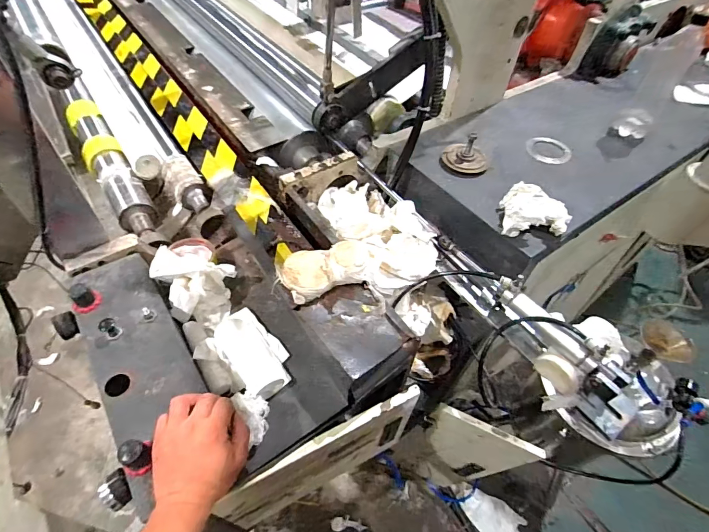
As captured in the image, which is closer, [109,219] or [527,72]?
[109,219]

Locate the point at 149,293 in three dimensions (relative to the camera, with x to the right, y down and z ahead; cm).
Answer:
(-32.7, 4.3, 61.3)

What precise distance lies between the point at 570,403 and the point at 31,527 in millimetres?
901

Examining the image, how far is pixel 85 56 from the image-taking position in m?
1.13

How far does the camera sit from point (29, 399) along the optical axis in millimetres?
1435

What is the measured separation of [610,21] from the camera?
41.32 inches

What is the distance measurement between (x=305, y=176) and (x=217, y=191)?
183mm

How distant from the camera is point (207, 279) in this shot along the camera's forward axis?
0.62 m

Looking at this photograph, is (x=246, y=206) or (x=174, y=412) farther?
(x=246, y=206)

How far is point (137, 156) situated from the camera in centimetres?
84.7

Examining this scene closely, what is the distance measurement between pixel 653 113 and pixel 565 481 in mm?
1243

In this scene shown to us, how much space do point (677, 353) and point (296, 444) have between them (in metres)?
0.84

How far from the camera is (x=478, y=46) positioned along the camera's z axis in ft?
2.71

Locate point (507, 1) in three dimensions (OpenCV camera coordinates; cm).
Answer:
(30.6, -53.1, 77.3)

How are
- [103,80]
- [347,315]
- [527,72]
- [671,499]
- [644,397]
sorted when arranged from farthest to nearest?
[671,499], [527,72], [103,80], [644,397], [347,315]

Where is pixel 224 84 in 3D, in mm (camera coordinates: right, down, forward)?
(-358, -499, 1060)

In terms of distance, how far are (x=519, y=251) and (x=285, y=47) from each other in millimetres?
1022

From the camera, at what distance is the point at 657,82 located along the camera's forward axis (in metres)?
0.88

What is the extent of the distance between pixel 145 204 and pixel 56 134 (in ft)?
1.15

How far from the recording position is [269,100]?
101.3 centimetres

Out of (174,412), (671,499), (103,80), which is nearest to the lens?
(174,412)

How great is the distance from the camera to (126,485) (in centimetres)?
44.7
